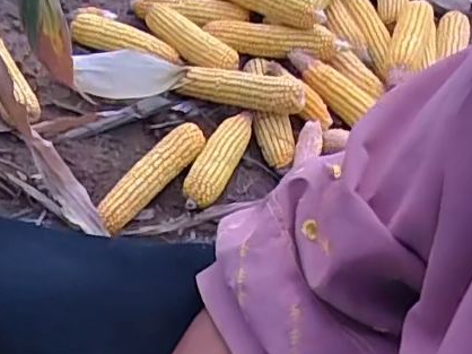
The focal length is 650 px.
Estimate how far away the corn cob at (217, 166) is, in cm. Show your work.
Opposite edges: (244, 112), (189, 209)
Physical size: about 16.5 cm
Apparent size = sqrt((244 - 189)^2 + (209 - 112)^2) = 112 px
Depth = focal length * physical size / apparent size = 650 * 16.5 / 112 = 95.8 cm
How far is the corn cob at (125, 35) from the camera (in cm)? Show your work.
Opposite edges: (69, 26), (180, 59)
Physical size: about 19.5 cm
Apparent size = sqrt((180 - 69)^2 + (59 - 26)^2) = 116 px
Depth = focal length * physical size / apparent size = 650 * 19.5 / 116 = 109.3 cm
